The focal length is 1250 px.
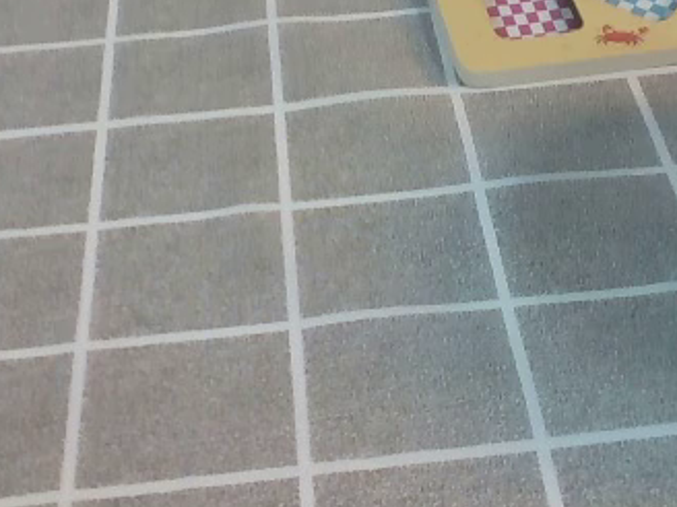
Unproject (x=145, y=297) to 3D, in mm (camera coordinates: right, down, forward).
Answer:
(-44, 10, 289)

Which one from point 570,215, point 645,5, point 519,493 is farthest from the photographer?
point 645,5

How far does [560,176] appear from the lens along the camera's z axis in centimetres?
30.8

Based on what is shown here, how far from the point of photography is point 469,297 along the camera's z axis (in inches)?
11.09

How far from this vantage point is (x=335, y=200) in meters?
0.307

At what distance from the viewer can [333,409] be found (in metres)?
0.263

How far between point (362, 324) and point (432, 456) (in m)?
0.038

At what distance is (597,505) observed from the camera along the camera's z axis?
24.2 centimetres

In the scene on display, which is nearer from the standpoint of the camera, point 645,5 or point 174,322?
point 174,322

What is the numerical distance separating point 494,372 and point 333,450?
1.51 inches

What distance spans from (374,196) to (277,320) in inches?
1.77

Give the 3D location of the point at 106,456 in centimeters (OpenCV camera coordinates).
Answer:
(-4.7, 4.1, 25.8)

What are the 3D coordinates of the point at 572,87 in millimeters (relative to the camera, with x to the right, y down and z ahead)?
(62, -44, 332)

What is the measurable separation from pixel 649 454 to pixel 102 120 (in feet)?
0.556

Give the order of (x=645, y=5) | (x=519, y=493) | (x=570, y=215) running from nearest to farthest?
(x=519, y=493)
(x=570, y=215)
(x=645, y=5)

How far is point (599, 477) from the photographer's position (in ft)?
0.810

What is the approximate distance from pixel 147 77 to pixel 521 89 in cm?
10.4

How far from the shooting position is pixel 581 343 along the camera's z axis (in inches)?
10.65

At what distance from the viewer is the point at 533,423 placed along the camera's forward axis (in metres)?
0.257

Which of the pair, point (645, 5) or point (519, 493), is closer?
point (519, 493)

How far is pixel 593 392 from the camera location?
0.857ft

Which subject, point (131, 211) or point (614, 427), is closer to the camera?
point (614, 427)

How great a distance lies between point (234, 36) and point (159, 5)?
0.030m
